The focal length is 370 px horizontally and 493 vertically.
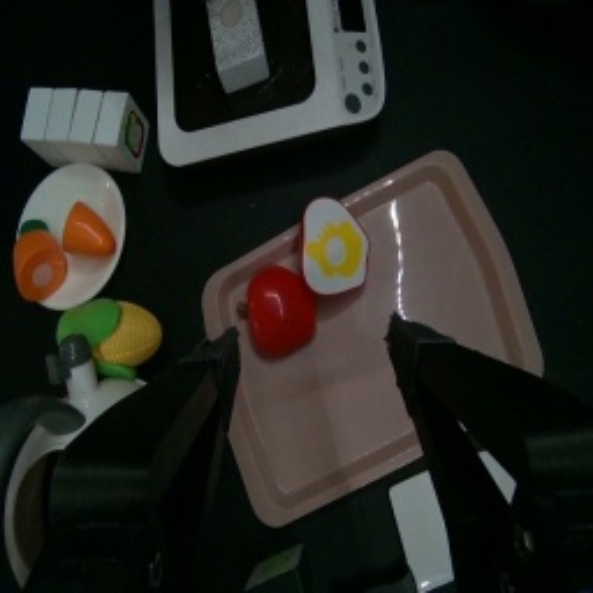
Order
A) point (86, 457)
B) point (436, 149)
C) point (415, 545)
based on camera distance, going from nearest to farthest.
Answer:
point (86, 457)
point (415, 545)
point (436, 149)

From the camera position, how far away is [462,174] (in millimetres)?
294

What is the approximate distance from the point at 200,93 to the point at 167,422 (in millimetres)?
286

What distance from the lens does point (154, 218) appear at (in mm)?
326

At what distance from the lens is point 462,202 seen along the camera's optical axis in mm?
290

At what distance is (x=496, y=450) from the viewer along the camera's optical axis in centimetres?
8.0

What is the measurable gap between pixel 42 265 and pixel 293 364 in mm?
226

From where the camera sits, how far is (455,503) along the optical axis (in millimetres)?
103

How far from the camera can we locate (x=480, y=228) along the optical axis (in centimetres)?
28.4

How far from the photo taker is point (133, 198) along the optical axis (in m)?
0.333

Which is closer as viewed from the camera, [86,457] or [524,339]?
[86,457]

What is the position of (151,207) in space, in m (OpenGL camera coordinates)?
(-0.133, 0.059, -0.329)

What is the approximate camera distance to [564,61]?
31.6cm

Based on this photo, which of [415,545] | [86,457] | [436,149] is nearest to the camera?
[86,457]

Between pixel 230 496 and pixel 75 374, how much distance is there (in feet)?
0.422

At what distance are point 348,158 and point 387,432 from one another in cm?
17.4

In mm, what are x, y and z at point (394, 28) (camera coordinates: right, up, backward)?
(91, 188, -340)

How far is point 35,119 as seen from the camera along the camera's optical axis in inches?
12.43

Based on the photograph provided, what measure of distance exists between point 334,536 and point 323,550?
0.036 ft

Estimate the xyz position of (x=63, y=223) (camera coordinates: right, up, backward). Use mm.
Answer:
(-215, 49, -330)

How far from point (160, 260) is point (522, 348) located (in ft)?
0.963

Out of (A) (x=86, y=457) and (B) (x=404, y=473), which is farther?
(B) (x=404, y=473)
